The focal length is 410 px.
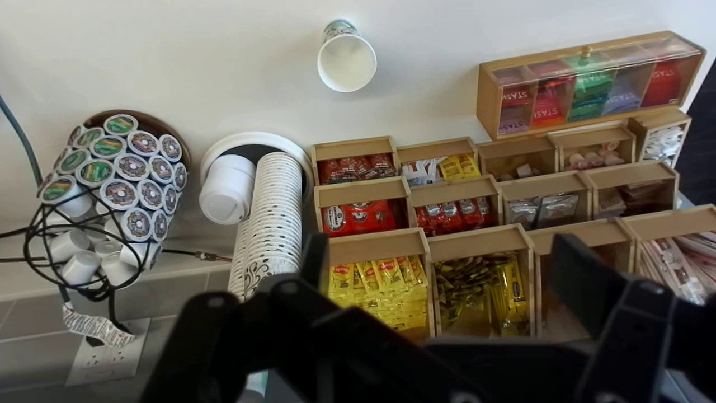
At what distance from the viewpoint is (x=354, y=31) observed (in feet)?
2.055

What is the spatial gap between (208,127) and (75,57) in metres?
0.226

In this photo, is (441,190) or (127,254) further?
(441,190)

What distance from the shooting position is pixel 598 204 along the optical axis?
76.7cm

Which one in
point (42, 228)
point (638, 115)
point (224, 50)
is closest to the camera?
point (42, 228)

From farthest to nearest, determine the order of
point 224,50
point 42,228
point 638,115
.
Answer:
point 638,115
point 224,50
point 42,228

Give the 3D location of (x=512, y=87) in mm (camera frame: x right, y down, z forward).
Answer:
(253, -194, 685)

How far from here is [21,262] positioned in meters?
0.865

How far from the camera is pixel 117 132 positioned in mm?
652

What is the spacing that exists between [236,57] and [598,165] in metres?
0.729

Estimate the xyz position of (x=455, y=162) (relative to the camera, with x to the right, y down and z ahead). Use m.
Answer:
(0.185, -0.082, 0.811)

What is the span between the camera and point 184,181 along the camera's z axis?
738 mm

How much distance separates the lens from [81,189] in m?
0.573

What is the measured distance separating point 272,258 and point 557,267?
0.498 metres

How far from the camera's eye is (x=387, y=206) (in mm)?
713

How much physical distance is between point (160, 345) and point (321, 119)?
0.518 m

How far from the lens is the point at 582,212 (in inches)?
30.29

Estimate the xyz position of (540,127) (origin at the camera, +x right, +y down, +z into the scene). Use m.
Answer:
(0.329, -0.140, 0.753)

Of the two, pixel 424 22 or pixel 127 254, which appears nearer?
pixel 127 254

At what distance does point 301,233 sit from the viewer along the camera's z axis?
27.42 inches

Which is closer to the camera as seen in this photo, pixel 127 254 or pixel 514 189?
pixel 127 254

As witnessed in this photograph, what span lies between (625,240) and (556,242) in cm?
61.6

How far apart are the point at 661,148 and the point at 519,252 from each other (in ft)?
1.536
